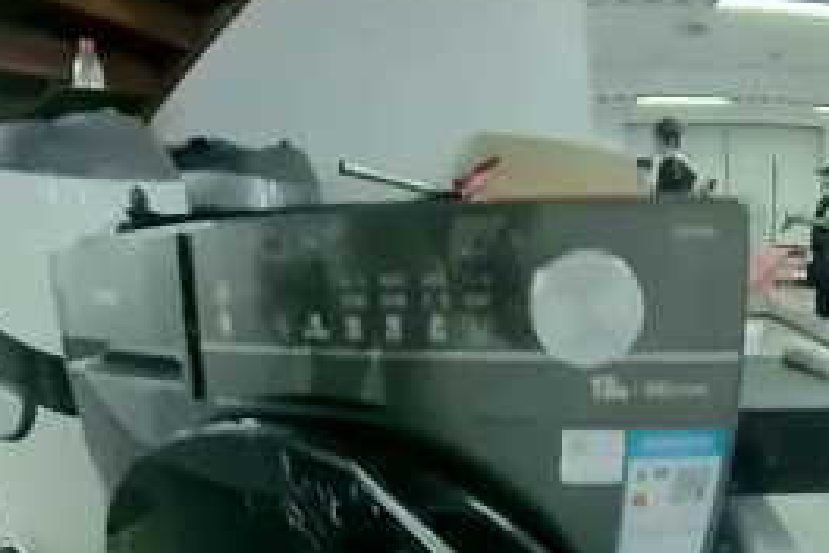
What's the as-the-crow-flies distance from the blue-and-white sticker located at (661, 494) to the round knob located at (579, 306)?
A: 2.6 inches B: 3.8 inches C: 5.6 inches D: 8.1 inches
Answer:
C
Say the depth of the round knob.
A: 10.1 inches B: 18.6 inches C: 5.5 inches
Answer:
A
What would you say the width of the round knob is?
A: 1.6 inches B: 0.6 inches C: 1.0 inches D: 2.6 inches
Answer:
D
